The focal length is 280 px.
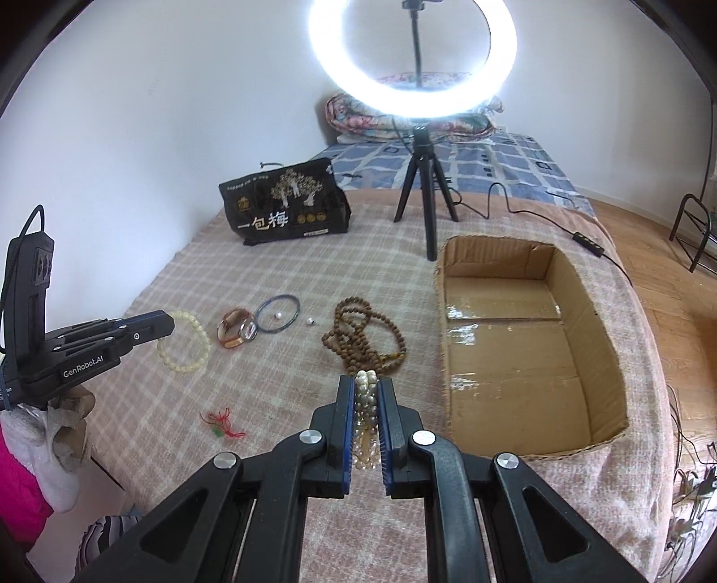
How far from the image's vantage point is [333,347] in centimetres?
30.0

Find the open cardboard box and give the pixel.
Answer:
[578, 287]

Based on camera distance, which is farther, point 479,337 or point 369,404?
point 479,337

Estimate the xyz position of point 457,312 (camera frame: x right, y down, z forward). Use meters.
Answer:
(0.116, 0.000, 0.316)

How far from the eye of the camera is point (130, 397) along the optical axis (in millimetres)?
306

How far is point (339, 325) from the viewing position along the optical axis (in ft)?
1.107

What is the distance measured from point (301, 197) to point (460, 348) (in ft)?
1.199

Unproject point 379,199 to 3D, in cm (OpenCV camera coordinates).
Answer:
(4.4, -24.6, 57.0)

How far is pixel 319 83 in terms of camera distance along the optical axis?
932 millimetres

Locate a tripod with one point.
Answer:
(429,198)

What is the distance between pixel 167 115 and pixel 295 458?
0.779m

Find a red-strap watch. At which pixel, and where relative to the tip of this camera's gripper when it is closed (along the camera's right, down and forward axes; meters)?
(235, 331), offset (-0.177, -0.009, 0.235)

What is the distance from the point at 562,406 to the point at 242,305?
0.439 metres

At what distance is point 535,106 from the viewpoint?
0.959 m

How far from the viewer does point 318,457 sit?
2.77 inches

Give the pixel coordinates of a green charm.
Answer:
(222,424)

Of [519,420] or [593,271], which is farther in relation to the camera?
[593,271]

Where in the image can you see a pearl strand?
(365, 417)

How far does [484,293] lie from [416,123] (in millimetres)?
256

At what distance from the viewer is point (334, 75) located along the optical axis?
26.2 cm

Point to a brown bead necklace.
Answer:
[358,337]

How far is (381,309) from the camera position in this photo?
13.72 inches
